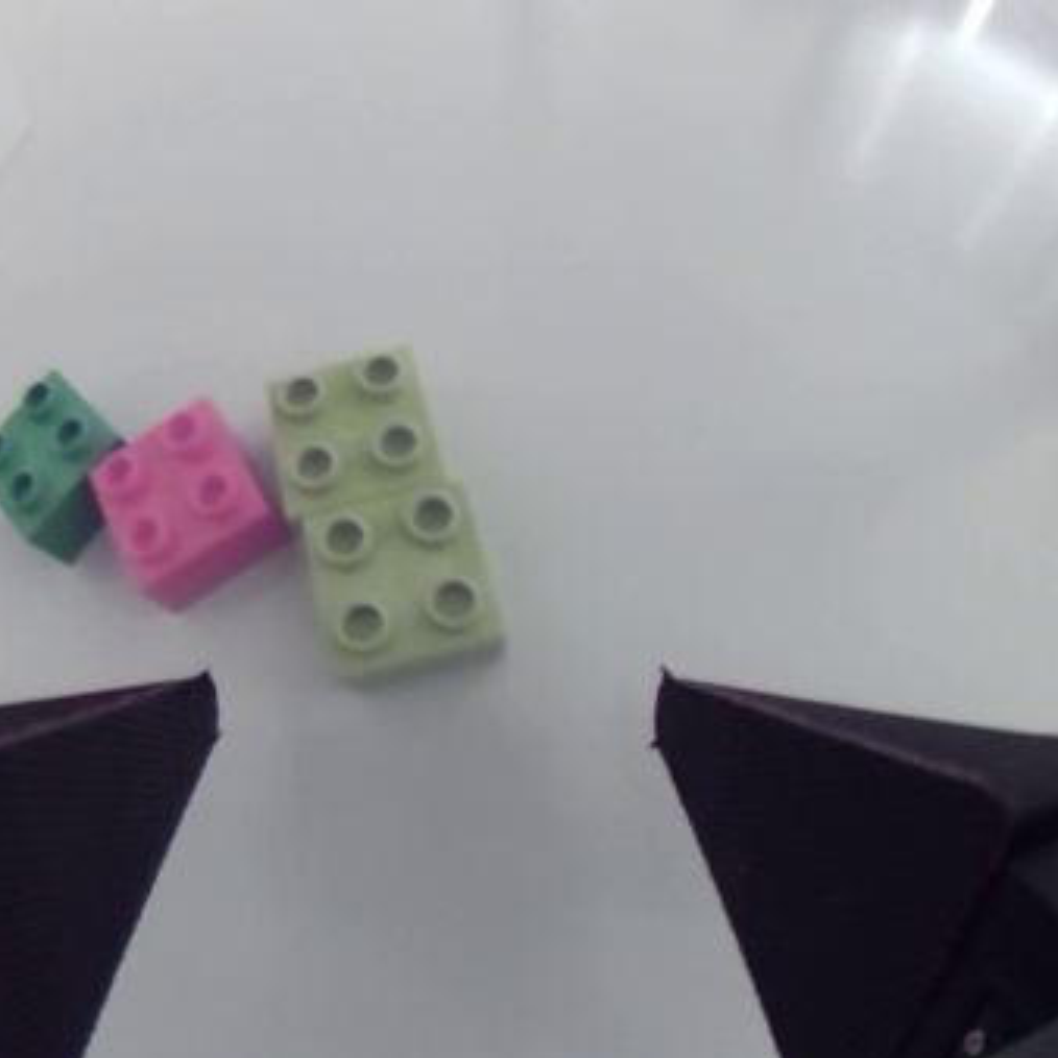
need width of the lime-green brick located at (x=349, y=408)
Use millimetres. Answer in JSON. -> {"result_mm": 30}
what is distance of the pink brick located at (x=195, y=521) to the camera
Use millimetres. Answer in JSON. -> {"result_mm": 132}
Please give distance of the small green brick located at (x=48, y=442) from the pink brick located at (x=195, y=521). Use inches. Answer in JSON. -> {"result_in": 2}
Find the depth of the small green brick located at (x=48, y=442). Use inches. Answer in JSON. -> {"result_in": 6}
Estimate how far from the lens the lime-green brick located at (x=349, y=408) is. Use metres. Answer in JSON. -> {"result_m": 0.14}
